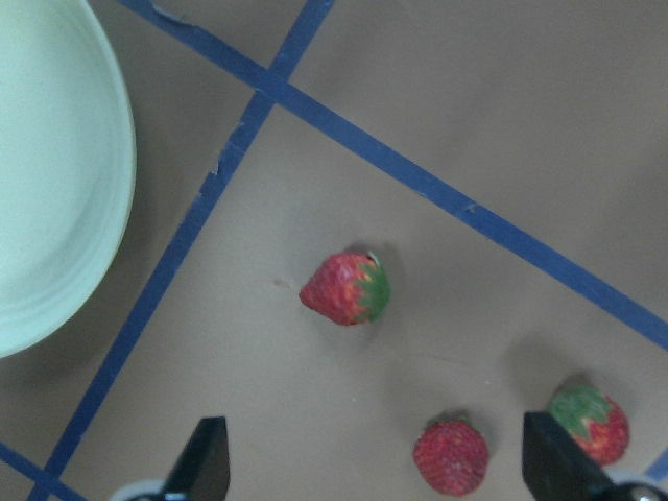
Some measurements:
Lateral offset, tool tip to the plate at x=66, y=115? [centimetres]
13.0 cm to the left

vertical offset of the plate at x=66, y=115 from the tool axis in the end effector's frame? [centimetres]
11.1 cm up

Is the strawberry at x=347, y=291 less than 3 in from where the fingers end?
yes

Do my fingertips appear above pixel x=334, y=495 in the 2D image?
yes

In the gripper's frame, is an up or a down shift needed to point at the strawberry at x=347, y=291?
up

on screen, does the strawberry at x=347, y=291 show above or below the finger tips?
above

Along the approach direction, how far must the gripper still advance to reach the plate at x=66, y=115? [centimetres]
~6.0 cm

